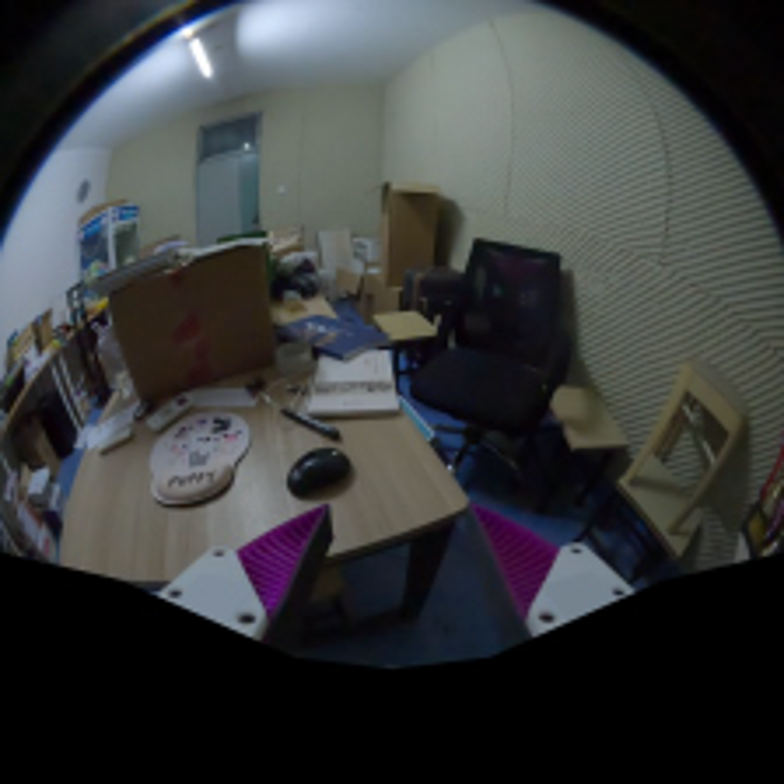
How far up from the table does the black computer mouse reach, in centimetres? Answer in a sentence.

Its top is 3.6 cm up.

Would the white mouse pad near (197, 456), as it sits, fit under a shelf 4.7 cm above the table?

Yep

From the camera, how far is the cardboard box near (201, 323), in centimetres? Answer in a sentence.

That's 60.9 cm.

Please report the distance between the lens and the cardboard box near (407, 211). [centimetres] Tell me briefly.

Looks like 198.1 cm.

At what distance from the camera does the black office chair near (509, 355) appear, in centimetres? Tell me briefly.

Looks like 141.5 cm.

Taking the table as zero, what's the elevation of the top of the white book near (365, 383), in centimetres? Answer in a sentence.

It reaches 1.8 cm.

